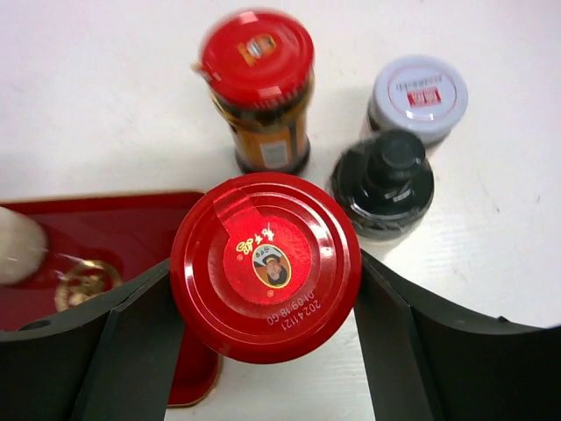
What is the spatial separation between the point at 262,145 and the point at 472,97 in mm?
231

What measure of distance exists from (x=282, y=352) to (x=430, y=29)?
38.5cm

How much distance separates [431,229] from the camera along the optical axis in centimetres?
29.4

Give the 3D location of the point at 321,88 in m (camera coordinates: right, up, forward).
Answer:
(0.039, 0.126, 0.345)

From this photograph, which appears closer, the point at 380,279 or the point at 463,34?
the point at 380,279

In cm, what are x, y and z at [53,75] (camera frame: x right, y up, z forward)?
(-24.7, 14.8, 36.7)

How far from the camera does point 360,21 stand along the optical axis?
37.0 cm

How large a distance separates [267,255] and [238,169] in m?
0.222

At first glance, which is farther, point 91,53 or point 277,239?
point 91,53

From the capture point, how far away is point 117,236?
0.994 feet

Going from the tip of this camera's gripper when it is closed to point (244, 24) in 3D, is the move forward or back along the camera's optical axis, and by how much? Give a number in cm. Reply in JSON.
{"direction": "forward", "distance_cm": 5.1}

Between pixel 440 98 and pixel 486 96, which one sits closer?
pixel 440 98

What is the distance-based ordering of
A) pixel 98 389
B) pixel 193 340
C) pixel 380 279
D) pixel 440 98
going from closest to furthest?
pixel 98 389 < pixel 380 279 < pixel 440 98 < pixel 193 340

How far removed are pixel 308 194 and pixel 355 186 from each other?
0.082m

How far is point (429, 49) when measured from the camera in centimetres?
35.3

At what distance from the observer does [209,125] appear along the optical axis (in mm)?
337

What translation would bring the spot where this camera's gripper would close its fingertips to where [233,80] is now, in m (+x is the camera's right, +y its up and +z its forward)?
(-0.022, 0.092, 0.039)

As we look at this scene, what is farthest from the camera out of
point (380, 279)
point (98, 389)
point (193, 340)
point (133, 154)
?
point (133, 154)

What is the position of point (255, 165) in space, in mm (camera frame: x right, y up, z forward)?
(-21, 38, 270)

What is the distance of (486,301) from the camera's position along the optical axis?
273mm

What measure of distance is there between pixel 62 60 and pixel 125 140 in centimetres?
13.4

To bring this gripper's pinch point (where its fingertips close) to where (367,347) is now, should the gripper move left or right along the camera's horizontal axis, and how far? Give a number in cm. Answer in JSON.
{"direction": "right", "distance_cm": 3.5}

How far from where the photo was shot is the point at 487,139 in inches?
12.50

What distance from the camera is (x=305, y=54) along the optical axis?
192mm

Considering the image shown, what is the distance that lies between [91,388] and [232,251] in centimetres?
5.2

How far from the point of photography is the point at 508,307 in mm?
270

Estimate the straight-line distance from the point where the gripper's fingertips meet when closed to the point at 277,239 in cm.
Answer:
4.1
